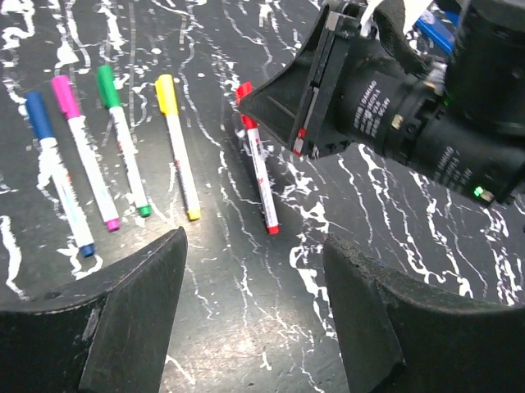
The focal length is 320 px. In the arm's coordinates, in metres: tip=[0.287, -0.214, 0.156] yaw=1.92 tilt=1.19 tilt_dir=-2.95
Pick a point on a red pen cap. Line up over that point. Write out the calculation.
Red pen cap: at (244, 89)
Spot straight below the gripper: (195, 265)
Gap right in the picture ≈ 0.026 m
Gap up in the picture ≈ 0.150 m
Picture right, in the arm's axes = (cos(yaw), sin(yaw)) = (cos(1.92), sin(1.92)) = (-0.342, 0.940)
Picture up, in the arm's axes = (-sin(yaw), cos(yaw)) = (-0.940, -0.342)
Move = gap right · picture right + gap up · picture up = 0.026 · (-0.342, 0.940) + 0.150 · (-0.940, -0.342) = (-0.150, -0.027) m
Goal = tip + move = (0.287, -0.214) + (-0.150, -0.027) = (0.137, -0.241) m
Length of the move = √((-0.150)² + (-0.027)²) = 0.152 m
Already lined up (within 0.02 m)? 0.152 ≥ 0.02, so no
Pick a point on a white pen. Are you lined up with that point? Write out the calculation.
White pen: at (35, 106)
Spot straight below the gripper: (195, 265)
Gap right in the picture ≈ -0.138 m
Gap up in the picture ≈ 0.120 m
Picture right, in the arm's axes = (cos(yaw), sin(yaw)) = (cos(1.92), sin(1.92)) = (-0.342, 0.940)
Picture up, in the arm's axes = (-sin(yaw), cos(yaw)) = (-0.940, -0.342)
Move = gap right · picture right + gap up · picture up = -0.138 · (-0.342, 0.940) + 0.120 · (-0.940, -0.342) = (-0.066, -0.171) m
Goal = tip + move = (0.287, -0.214) + (-0.066, -0.171) = (0.221, -0.385) m
Length of the move = √((-0.066)² + (-0.171)²) = 0.183 m
Lined up (within 0.02 m)? 0.183 ≥ 0.02, so no
